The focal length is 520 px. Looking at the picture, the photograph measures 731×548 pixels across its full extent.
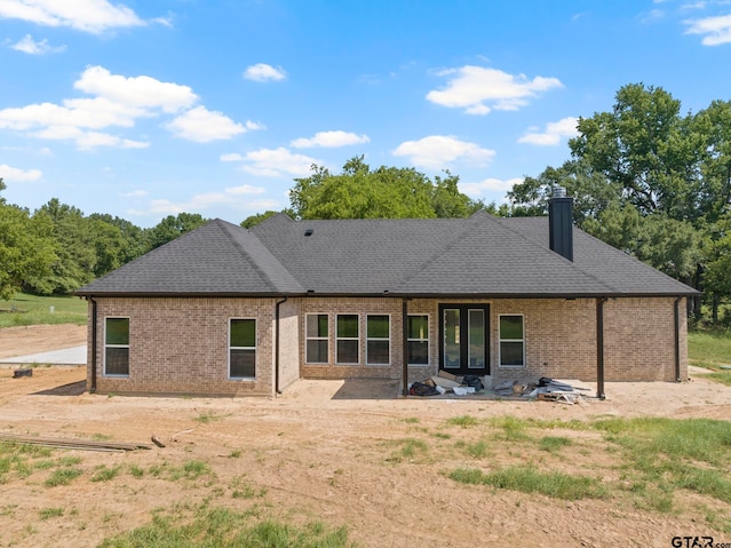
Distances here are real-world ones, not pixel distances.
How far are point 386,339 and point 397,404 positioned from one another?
3.86m

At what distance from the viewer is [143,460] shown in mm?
9105

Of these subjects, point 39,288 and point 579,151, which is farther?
point 39,288

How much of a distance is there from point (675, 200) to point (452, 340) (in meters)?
36.8

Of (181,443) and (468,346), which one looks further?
(468,346)

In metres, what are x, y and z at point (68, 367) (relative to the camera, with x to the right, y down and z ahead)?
(-11.58, 3.66, 20.25)

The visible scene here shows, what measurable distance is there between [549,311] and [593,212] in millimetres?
27974

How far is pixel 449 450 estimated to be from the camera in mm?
9662

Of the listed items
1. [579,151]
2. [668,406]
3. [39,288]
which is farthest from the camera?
[39,288]

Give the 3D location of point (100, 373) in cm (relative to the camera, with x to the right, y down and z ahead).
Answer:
(-785, 295, 1538)

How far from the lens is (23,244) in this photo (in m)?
50.5

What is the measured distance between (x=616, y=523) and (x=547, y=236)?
15220 millimetres

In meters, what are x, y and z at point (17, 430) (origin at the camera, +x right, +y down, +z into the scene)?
(-7.39, 3.33, 11.05)

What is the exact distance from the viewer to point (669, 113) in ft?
159

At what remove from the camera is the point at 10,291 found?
48472 millimetres

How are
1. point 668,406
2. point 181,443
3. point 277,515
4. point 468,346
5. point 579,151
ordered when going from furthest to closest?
1. point 579,151
2. point 468,346
3. point 668,406
4. point 181,443
5. point 277,515

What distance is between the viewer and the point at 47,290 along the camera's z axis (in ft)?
231

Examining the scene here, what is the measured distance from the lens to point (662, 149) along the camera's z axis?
151ft

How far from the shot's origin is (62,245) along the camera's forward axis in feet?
260

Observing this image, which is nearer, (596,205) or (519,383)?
(519,383)

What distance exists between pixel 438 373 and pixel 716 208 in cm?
3804

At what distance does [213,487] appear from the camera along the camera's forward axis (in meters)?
7.83

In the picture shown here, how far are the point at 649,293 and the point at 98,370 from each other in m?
17.5
